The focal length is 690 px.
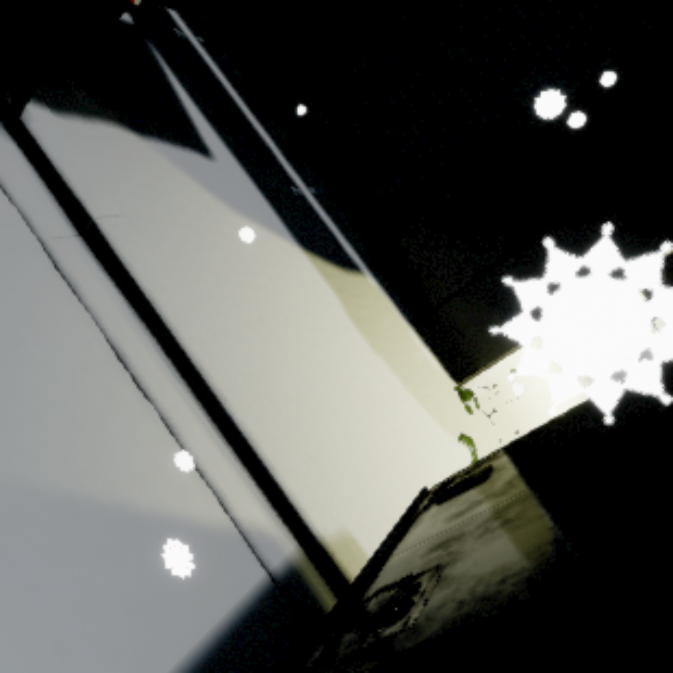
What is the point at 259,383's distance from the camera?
5714 millimetres

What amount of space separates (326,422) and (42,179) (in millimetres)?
3135

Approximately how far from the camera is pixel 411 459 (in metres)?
6.94

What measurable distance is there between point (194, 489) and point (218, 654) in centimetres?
115

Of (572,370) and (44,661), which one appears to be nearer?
(572,370)

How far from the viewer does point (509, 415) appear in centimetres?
977

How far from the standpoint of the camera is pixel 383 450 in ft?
21.7

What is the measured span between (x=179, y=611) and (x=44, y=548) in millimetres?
945

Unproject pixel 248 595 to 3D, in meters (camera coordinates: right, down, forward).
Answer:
(-0.60, 1.77, 4.59)

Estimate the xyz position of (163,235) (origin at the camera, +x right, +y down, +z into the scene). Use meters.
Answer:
(-1.49, -0.87, 5.94)

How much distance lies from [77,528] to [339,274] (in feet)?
16.5

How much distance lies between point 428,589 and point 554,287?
6007 millimetres

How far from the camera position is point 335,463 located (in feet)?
19.3

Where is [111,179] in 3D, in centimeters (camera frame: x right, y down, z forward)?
(-192, -134, 585)

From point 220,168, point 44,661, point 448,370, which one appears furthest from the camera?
point 448,370

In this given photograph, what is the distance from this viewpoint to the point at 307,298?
7.30 meters

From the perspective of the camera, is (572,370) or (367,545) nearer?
(572,370)

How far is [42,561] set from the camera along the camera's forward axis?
359 centimetres

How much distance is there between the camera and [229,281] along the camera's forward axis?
6.31 meters

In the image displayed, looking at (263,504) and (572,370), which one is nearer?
(572,370)

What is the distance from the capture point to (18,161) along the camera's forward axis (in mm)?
5351

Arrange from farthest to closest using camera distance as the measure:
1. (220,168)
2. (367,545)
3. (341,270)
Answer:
(341,270)
(220,168)
(367,545)

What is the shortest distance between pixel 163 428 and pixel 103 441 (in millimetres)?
588
